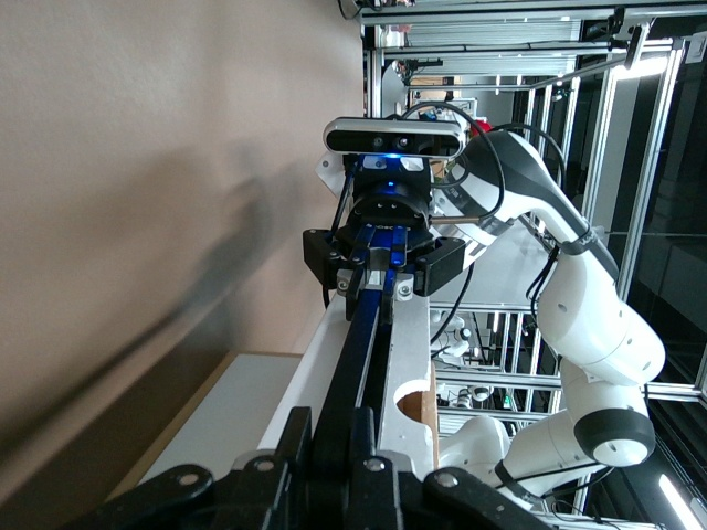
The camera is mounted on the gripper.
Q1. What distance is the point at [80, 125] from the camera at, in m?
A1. Roughly 0.241 m

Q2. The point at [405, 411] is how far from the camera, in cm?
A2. Roughly 35.7 cm

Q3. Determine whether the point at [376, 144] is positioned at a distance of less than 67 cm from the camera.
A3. Yes

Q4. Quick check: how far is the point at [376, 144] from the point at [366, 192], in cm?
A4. Roughly 3.8 cm

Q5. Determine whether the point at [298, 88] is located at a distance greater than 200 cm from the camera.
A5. No

